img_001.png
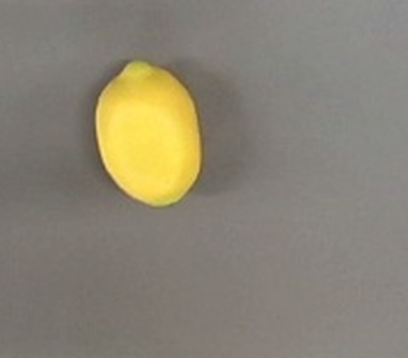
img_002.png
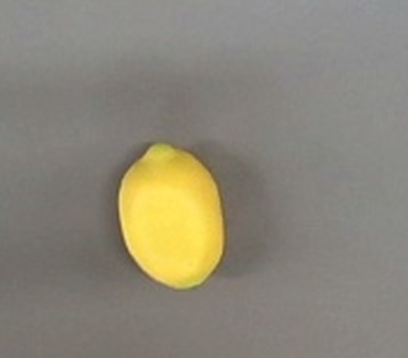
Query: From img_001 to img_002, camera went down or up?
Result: up
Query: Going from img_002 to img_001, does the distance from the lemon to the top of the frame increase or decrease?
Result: decrease
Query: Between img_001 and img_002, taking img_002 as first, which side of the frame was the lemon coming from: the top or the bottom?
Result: the bottom
